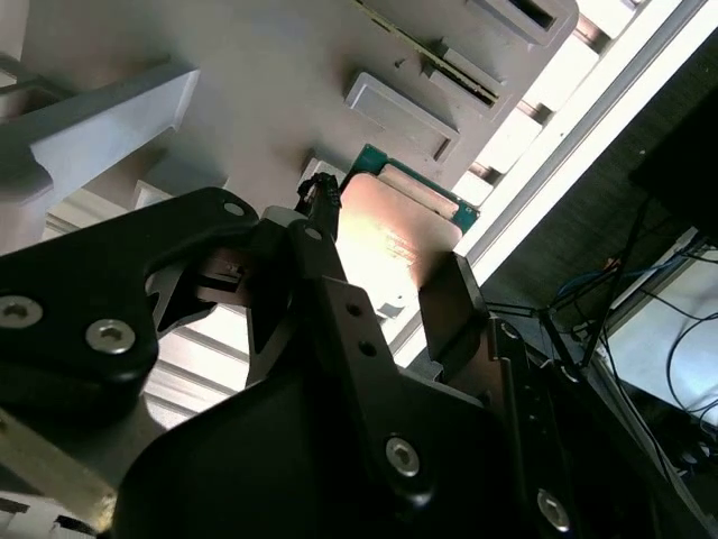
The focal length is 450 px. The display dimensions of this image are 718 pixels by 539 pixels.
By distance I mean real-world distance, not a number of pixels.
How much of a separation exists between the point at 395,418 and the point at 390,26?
0.18m

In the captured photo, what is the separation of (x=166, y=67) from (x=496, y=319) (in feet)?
0.59

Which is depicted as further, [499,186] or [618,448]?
[499,186]

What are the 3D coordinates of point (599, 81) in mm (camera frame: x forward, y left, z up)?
(220, -121, 92)

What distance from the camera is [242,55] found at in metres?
0.21

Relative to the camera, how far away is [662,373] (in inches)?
51.15

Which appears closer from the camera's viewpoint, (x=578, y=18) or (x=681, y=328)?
(x=578, y=18)

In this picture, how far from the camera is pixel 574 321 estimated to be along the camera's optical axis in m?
1.26

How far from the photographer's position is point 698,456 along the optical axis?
159.8 cm

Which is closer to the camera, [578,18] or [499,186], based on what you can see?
[578,18]

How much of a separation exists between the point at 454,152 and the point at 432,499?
198 millimetres

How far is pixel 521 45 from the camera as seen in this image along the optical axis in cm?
20.5

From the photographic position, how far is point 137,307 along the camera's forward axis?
0.07 metres

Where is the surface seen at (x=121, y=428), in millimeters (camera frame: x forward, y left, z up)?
(65, 35, -24)

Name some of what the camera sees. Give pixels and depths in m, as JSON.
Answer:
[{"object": "cpu", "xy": [398, 241], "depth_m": 0.150}]

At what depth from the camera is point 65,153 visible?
5.11 inches

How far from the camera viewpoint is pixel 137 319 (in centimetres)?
7.1

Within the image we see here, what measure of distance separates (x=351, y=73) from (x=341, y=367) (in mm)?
177
